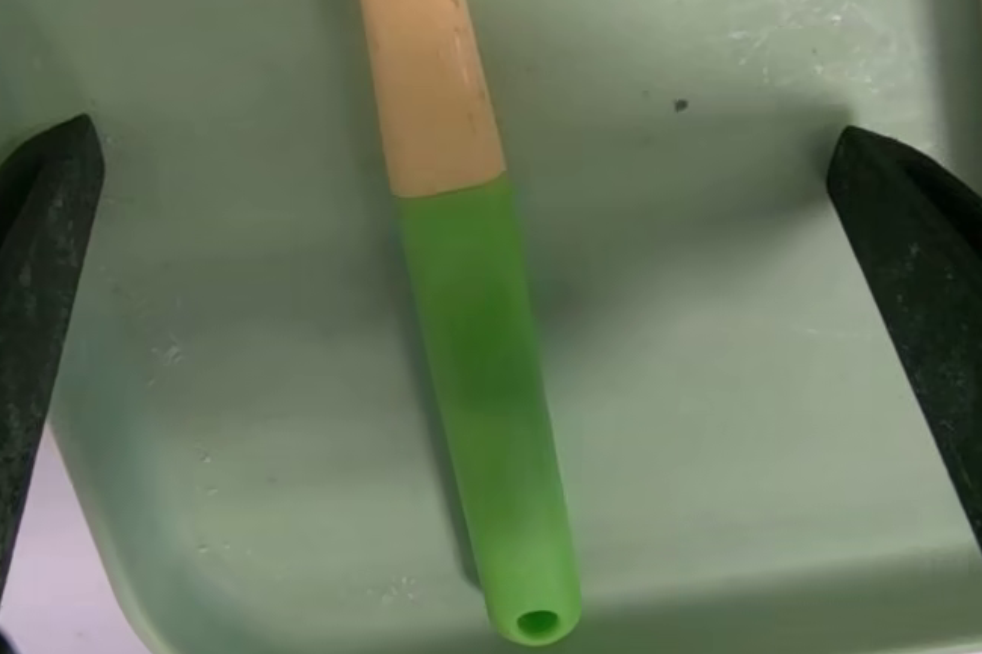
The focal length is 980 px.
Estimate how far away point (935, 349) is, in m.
0.098
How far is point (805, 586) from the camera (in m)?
0.151
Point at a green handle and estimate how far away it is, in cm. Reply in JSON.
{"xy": [458, 225], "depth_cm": 11.7}
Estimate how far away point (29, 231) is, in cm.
9.8
